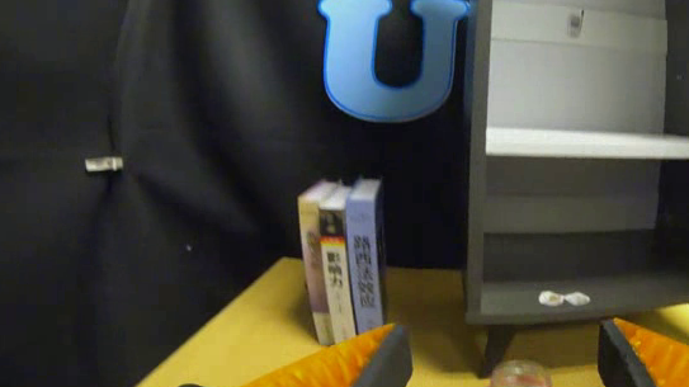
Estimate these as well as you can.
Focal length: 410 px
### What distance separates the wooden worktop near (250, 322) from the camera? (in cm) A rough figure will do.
62

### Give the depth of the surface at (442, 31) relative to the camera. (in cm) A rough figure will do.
72

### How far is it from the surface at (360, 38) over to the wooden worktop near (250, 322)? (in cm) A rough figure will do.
62

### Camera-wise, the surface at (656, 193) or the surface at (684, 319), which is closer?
surface at (684, 319)

